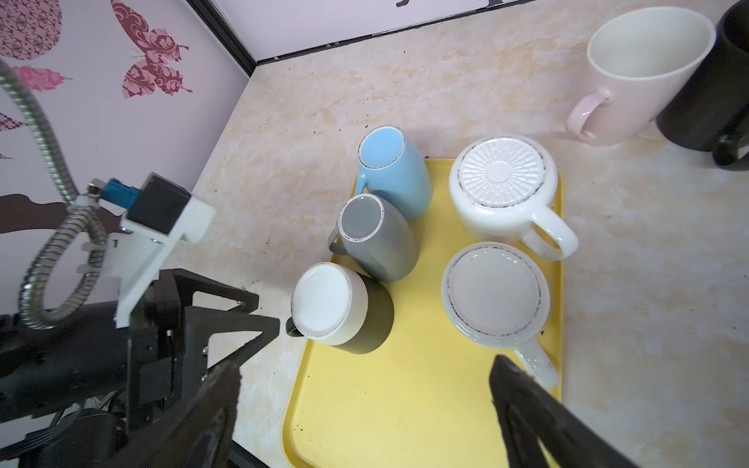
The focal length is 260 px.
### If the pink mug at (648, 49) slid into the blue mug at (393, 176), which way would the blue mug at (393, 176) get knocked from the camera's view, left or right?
left

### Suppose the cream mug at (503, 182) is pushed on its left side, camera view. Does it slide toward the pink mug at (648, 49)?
yes

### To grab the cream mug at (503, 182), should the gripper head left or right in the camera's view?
right

